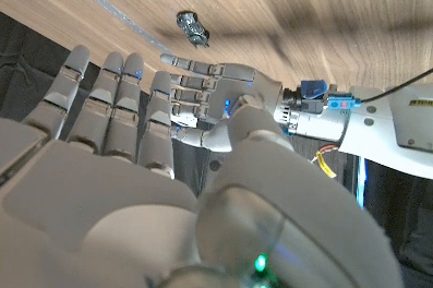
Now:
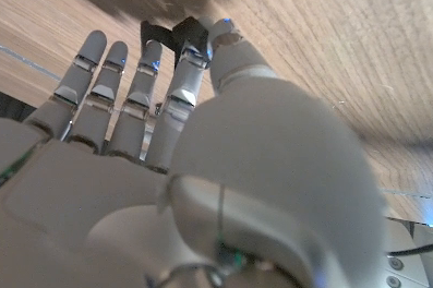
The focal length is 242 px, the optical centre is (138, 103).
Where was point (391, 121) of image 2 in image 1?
[376, 9]
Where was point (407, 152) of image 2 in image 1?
[378, 43]
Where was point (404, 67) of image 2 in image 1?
out of view
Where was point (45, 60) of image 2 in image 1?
out of view
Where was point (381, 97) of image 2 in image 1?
out of view
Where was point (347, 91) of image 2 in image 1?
out of view
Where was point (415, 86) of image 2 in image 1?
out of view
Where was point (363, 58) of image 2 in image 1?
out of view
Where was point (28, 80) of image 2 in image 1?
out of view
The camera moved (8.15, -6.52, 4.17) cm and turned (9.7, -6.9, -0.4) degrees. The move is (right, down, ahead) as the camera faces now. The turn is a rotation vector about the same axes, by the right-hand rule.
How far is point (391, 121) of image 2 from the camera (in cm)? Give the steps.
Match in image 1: (376, 9)
Lens distortion: small, but non-square pixels can throw off triangulation
Depth by eye ≈ 20.8 cm
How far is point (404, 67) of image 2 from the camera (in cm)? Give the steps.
Match in image 1: out of view, so can't triangulate
Depth by eye ≈ 15.3 cm
